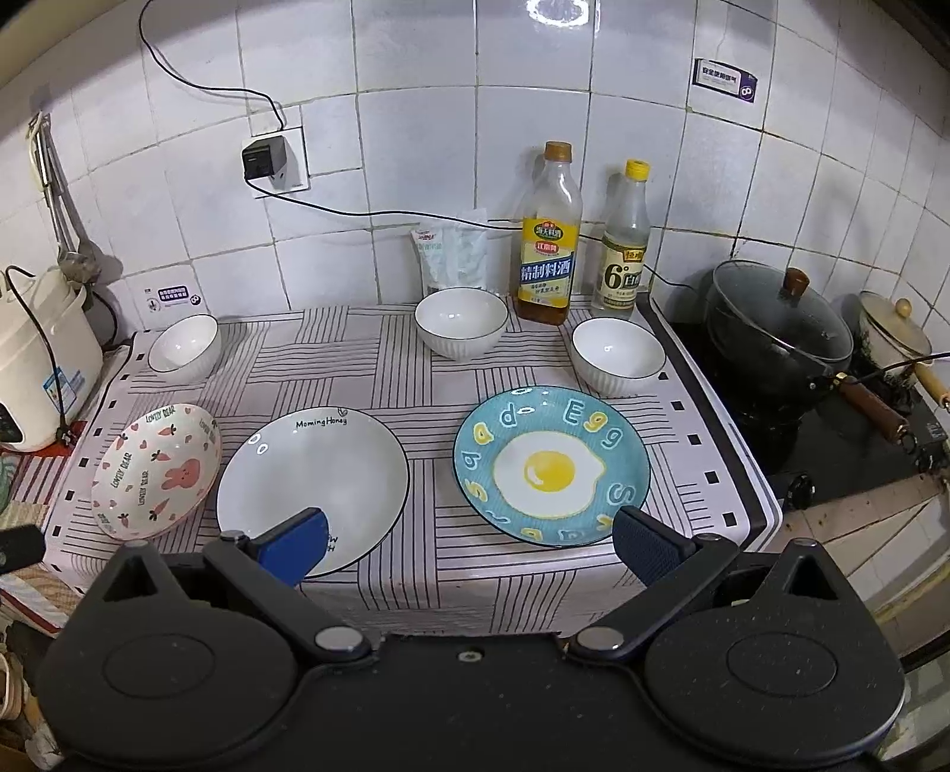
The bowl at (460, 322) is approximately 11.7 centimetres in width.
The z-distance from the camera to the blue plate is 46.5 centimetres.
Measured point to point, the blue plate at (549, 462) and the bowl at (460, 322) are 24.7 centimetres apart.
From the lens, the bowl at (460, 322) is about 60.6 centimetres away.
